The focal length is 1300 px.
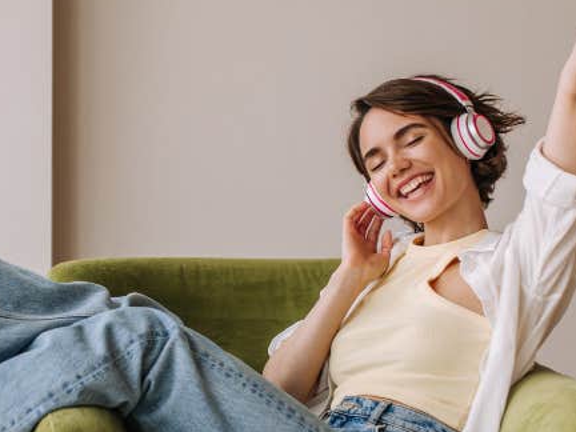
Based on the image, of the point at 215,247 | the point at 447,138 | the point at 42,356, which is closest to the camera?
the point at 42,356

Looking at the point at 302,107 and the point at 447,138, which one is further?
the point at 302,107

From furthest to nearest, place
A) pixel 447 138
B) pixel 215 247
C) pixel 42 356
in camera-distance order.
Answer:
1. pixel 215 247
2. pixel 447 138
3. pixel 42 356

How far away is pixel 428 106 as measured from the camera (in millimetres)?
1966

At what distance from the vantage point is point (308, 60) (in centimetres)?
299

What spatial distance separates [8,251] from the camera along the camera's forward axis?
276 centimetres

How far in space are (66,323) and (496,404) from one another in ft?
1.91

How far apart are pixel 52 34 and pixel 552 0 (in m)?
1.12

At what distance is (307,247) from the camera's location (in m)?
2.96

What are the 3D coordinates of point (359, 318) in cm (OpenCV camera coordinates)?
(10, 15, 198)

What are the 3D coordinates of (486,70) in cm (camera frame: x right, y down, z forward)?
(44, -32, 304)

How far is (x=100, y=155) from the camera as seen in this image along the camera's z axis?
292 centimetres

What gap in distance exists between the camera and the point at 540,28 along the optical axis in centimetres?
306

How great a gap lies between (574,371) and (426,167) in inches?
48.8

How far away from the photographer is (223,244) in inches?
116

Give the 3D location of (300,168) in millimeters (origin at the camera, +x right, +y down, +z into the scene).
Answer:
(25, -105, 2970)

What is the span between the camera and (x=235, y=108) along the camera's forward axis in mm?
2963

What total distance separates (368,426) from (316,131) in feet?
4.19

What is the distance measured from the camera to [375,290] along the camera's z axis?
2014mm

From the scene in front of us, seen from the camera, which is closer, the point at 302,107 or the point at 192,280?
the point at 192,280

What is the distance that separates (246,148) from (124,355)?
1.41m

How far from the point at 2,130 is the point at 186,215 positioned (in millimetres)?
455

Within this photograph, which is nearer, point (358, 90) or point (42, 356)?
point (42, 356)
